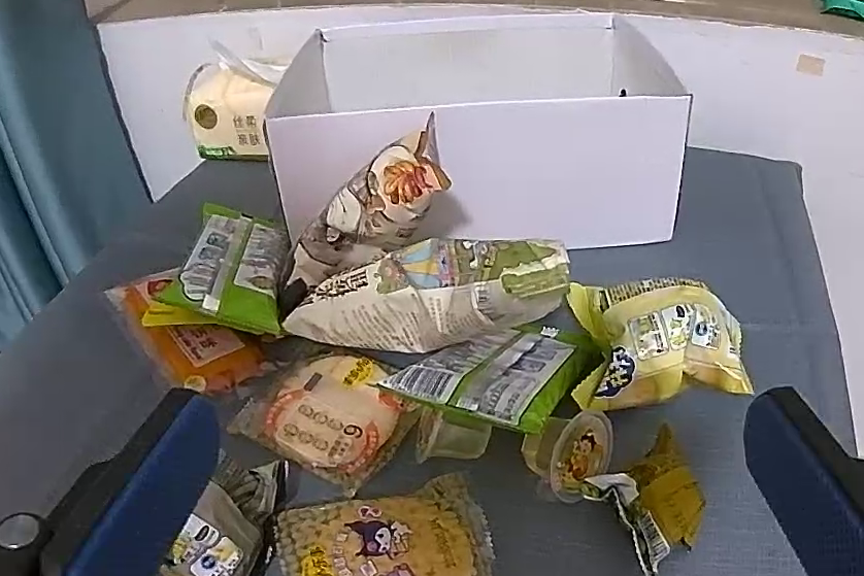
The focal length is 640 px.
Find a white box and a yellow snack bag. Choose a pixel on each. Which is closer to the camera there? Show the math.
White box: pixel (558, 111), depth ~ 41.2 cm
Yellow snack bag: pixel (667, 330), depth ~ 32.0 cm
Comparison: 32.0 < 41.2
Answer: yellow snack bag
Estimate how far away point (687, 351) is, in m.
0.317
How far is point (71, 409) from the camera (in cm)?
34.0
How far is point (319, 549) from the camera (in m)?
0.256
